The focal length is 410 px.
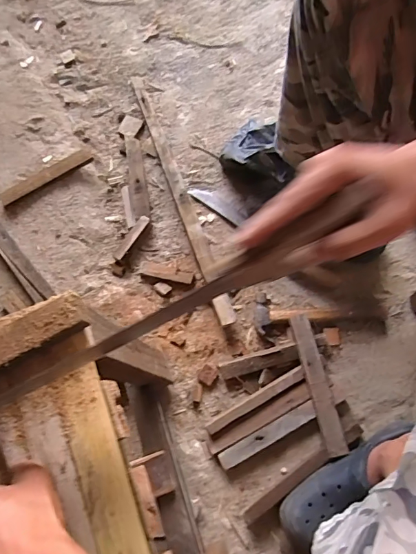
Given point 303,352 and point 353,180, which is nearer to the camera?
point 353,180

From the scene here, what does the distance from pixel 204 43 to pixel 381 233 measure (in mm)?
946

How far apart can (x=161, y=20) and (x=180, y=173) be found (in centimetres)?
45.9

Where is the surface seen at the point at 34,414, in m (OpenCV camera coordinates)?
(-0.149, 0.118, 0.353)

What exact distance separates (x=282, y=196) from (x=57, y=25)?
1078 mm

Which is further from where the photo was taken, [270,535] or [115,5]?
[115,5]

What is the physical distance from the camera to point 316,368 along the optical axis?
705 mm

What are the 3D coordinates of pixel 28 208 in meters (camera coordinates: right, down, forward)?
(-0.380, -0.144, 0.883)

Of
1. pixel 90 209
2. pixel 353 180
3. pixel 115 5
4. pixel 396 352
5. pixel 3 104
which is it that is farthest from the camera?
pixel 115 5

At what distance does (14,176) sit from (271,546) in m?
0.884

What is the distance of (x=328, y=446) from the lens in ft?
2.171

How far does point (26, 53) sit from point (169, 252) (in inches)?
25.13

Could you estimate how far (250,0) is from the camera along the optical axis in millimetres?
1057

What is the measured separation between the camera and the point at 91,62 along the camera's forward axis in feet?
3.363

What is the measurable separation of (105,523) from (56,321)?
0.546 ft

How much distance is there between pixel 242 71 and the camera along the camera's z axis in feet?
3.241

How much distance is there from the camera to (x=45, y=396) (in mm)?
356

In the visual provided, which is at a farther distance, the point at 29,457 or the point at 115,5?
the point at 115,5

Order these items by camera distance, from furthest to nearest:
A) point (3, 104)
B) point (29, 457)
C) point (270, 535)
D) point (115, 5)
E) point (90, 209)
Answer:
point (115, 5), point (3, 104), point (90, 209), point (270, 535), point (29, 457)

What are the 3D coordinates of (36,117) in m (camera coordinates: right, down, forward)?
(-0.391, -0.363, 0.953)

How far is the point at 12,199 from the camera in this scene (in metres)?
0.863

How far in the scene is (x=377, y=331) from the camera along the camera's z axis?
0.766 meters

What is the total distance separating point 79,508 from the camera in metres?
0.327
